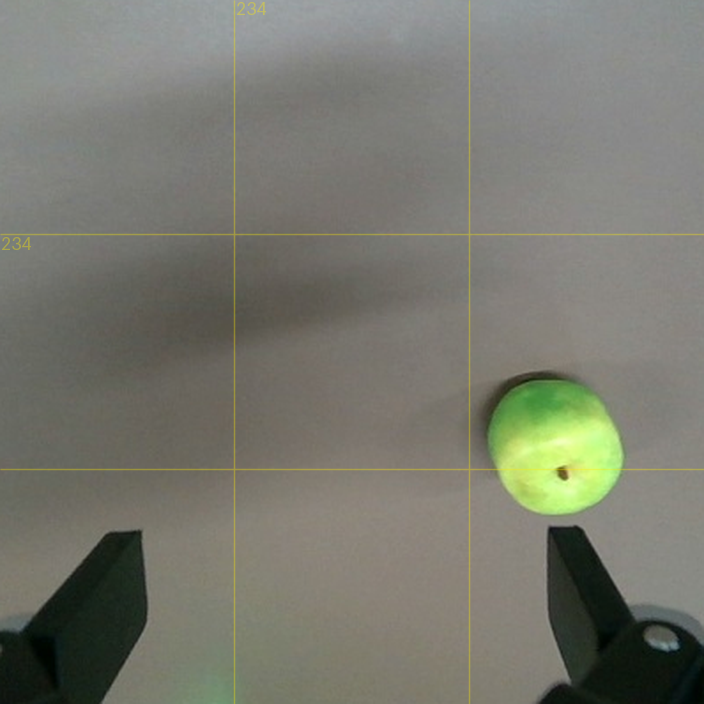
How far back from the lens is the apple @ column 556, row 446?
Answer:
Roughly 16.1 inches.
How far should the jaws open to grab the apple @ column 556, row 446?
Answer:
Roughly 3.0 inches.
